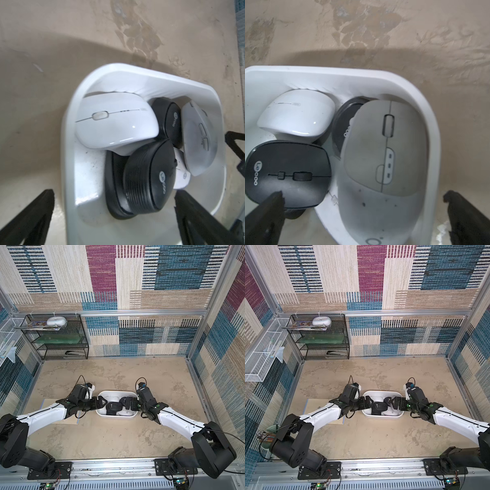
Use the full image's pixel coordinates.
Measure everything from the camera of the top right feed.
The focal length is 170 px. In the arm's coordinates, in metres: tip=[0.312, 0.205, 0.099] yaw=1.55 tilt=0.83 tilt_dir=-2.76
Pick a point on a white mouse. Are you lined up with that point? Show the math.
White mouse: pixel (295, 113)
Going straight down, the gripper lands at: (377, 197)
Gap right in the image ≈ -0.103 m
Gap up in the image ≈ 0.067 m
Image right, in the arm's axes = (cos(yaw), sin(yaw)) = (cos(1.55), sin(1.55)) = (0.021, 1.000)
Image up, in the arm's axes = (-sin(yaw), cos(yaw)) = (-1.000, 0.021)
Move = gap right · image right + gap up · image up = -0.103 · (0.021, 1.000) + 0.067 · (-1.000, 0.021) = (-0.069, -0.102) m
Goal = tip + move = (0.312, 0.205) + (-0.069, -0.102) = (0.243, 0.103) m
Distance to move = √((-0.069)² + (-0.102)²) = 0.123 m
Lined up (within 0.02 m)? 0.123 ≥ 0.02, so no
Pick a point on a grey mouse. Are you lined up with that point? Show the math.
Grey mouse: pixel (383, 166)
Going straight down, the gripper lands at: (377, 197)
Gap right in the image ≈ 0.004 m
Gap up in the image ≈ 0.018 m
Image right, in the arm's axes = (cos(yaw), sin(yaw)) = (cos(1.55), sin(1.55)) = (0.021, 1.000)
Image up, in the arm's axes = (-sin(yaw), cos(yaw)) = (-1.000, 0.021)
Move = gap right · image right + gap up · image up = 0.004 · (0.021, 1.000) + 0.018 · (-1.000, 0.021) = (-0.018, 0.004) m
Goal = tip + move = (0.312, 0.205) + (-0.018, 0.004) = (0.294, 0.209) m
Distance to move = √((-0.018)² + 0.004²) = 0.018 m
Lined up (within 0.02 m)? 0.018 < 0.02, so yes
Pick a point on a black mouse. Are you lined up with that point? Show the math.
Black mouse: pixel (285, 171)
Going straight down, the gripper lands at: (377, 197)
Gap right in the image ≈ -0.093 m
Gap up in the image ≈ 0.011 m
Image right, in the arm's axes = (cos(yaw), sin(yaw)) = (cos(1.55), sin(1.55)) = (0.021, 1.000)
Image up, in the arm's axes = (-sin(yaw), cos(yaw)) = (-1.000, 0.021)
Move = gap right · image right + gap up · image up = -0.093 · (0.021, 1.000) + 0.011 · (-1.000, 0.021) = (-0.013, -0.093) m
Goal = tip + move = (0.312, 0.205) + (-0.013, -0.093) = (0.299, 0.112) m
Distance to move = √((-0.013)² + (-0.093)²) = 0.094 m
Lined up (within 0.02 m)? 0.094 ≥ 0.02, so no
